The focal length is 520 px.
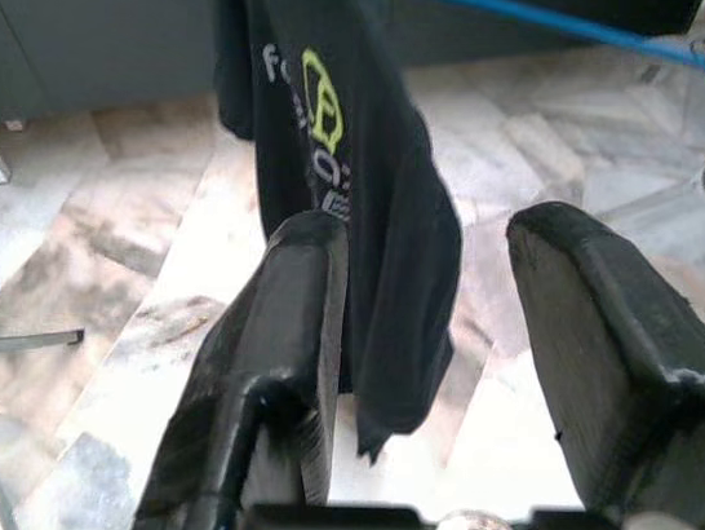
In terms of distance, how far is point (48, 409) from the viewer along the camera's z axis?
0.911 m

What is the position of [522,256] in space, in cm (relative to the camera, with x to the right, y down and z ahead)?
(3.1, -0.2, 9.4)

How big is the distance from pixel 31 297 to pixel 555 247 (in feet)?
4.007

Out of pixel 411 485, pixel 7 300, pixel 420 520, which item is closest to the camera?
pixel 420 520

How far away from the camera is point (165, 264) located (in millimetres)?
1132

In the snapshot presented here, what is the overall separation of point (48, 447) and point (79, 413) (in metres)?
0.068

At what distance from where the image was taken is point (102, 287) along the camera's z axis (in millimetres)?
1091

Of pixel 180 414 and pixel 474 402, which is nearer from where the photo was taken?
pixel 180 414

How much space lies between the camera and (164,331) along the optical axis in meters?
1.012

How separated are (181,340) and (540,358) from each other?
0.986m

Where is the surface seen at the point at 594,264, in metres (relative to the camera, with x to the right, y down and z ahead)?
(0.033, 0.000, 0.070)

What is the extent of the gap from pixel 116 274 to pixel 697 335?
1.186 metres

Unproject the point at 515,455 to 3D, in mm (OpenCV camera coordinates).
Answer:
(261, 304, 840)

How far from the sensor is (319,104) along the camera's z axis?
1.164 feet

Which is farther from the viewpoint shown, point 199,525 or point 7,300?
point 7,300

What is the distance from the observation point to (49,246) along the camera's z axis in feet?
3.869

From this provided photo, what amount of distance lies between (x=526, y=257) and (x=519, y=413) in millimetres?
872

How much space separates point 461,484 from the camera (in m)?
0.814

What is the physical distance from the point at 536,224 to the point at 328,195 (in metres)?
0.323

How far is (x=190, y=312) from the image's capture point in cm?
104.0

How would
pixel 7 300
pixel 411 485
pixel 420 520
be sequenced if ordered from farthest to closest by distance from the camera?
pixel 7 300
pixel 411 485
pixel 420 520

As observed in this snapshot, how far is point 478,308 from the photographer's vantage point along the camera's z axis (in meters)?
1.028

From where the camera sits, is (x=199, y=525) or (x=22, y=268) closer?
(x=199, y=525)
